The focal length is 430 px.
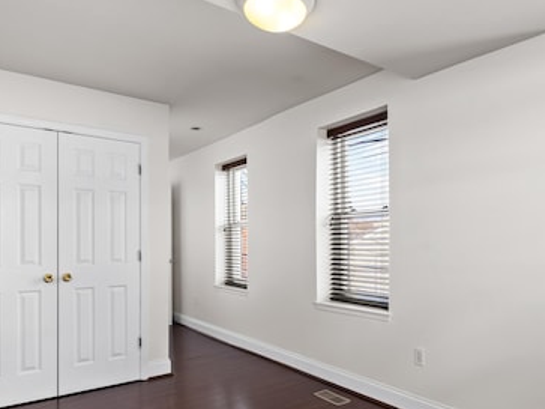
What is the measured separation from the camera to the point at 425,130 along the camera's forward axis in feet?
9.73

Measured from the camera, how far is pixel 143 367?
12.8ft

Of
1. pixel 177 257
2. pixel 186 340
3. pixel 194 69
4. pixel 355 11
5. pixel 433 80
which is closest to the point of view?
pixel 355 11

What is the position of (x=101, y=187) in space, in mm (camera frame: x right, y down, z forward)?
(-1454, -128, 3891)

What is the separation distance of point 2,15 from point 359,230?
278cm

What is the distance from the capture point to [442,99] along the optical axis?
287cm

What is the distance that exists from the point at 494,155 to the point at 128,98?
3.13 meters

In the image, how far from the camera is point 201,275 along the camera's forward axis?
19.1ft

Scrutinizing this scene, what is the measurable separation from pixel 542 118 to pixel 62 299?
12.1 ft

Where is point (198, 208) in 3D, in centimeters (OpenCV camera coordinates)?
(-98, 8, 602)

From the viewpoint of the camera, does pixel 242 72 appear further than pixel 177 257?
No

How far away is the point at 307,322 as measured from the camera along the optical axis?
3919 millimetres

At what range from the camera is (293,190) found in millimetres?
4198

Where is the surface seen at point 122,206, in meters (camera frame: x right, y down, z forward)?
(-1.31, 0.04, 3.96)

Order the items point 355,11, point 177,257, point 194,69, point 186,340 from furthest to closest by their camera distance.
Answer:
point 177,257 → point 186,340 → point 194,69 → point 355,11

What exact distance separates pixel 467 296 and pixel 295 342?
193 cm

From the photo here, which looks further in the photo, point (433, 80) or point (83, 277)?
point (83, 277)

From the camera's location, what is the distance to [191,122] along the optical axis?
16.0ft

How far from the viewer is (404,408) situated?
2896 mm

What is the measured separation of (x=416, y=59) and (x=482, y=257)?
1298mm

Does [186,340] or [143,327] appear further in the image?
[186,340]

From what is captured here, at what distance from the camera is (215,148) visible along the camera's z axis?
566 cm

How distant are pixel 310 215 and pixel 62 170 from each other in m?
2.10
